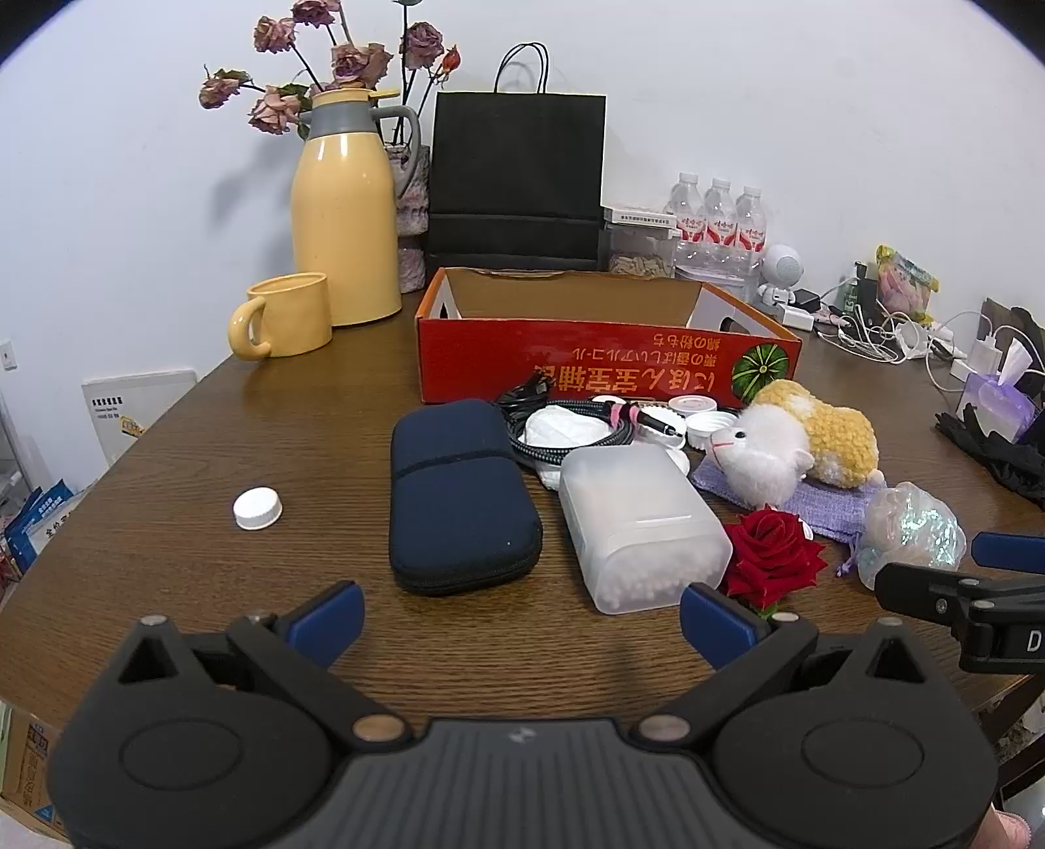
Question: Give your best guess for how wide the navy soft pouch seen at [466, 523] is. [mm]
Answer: 69 mm

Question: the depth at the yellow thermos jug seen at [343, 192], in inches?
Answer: 18.8 in

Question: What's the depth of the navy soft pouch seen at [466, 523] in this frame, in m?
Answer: 0.225 m

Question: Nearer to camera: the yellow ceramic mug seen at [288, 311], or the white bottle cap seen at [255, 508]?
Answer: the white bottle cap

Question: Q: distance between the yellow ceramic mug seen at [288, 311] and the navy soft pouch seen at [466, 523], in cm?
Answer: 37.8 cm

